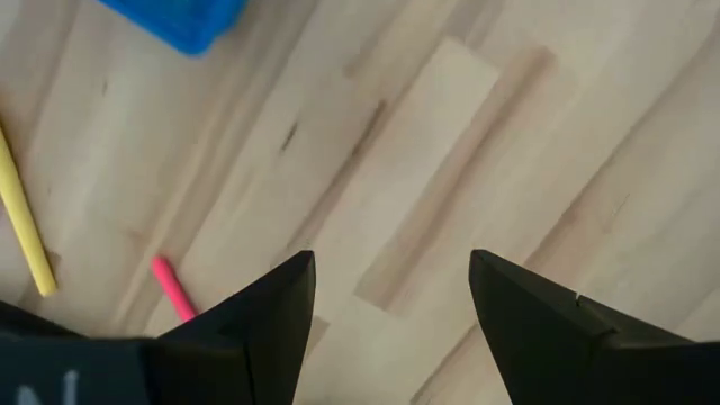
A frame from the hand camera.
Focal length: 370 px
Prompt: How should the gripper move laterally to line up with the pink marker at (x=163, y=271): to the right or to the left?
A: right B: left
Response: B

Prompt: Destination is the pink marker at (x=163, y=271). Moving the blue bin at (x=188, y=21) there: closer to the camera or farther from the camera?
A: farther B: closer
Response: A

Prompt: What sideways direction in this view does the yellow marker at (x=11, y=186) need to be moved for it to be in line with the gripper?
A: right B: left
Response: A

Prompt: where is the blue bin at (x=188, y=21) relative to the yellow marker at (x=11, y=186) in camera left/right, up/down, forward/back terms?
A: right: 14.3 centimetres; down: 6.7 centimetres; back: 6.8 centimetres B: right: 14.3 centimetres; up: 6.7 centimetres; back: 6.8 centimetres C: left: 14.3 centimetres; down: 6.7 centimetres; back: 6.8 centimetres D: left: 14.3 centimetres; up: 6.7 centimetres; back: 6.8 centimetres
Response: B

